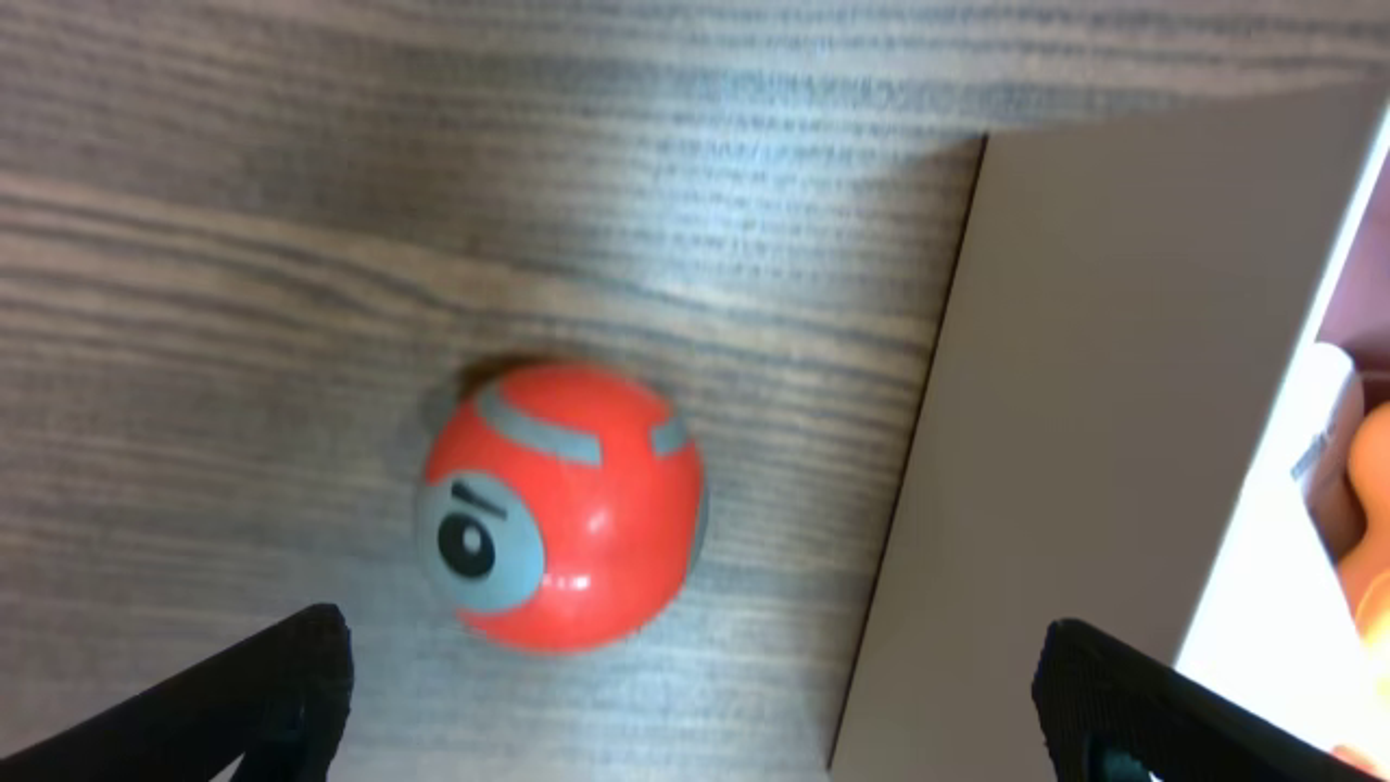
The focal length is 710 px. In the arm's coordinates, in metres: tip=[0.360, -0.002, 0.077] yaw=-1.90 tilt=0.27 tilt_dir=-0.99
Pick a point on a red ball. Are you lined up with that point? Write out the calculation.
Red ball: at (561, 502)
Going straight down, the gripper lands at: (661, 536)
Offset right in the image ≈ -0.017 m
Offset up in the image ≈ 0.008 m
Image right, in the arm's axes = (cos(yaw), sin(yaw)) = (cos(-1.90), sin(-1.90)) = (-0.323, -0.946)
Image up, in the arm's axes = (-sin(yaw), cos(yaw)) = (0.946, -0.323)
Move = offset right × image right + offset up × image up = -0.017 × (-0.323, -0.946) + 0.008 × (0.946, -0.323) = (0.013, 0.013) m
Goal = tip + move = (0.360, -0.002) + (0.013, 0.013) = (0.373, 0.011) m
Length of the move = √(0.013² + 0.013²) = 0.018 m
Lined up (within 0.02 m)? 0.018 < 0.02, so yes
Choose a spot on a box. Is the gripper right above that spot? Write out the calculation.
Box: at (1102, 509)
Going straight down, the gripper lands at: (661, 536)
Offset right in the image ≈ 0.075 m
Offset up in the image ≈ 0.007 m
Image right, in the arm's axes = (cos(yaw), sin(yaw)) = (cos(-1.90), sin(-1.90)) = (-0.323, -0.946)
Image up, in the arm's axes = (-sin(yaw), cos(yaw)) = (0.946, -0.323)
Move = offset right × image right + offset up × image up = 0.075 × (-0.323, -0.946) + 0.007 × (0.946, -0.323) = (-0.018, -0.073) m
Goal = tip + move = (0.360, -0.002) + (-0.018, -0.073) = (0.342, -0.075) m
Length of the move = √((-0.018)² + (-0.073)²) = 0.075 m
Lined up (within 0.02 m)? 0.075 ≥ 0.02, so no
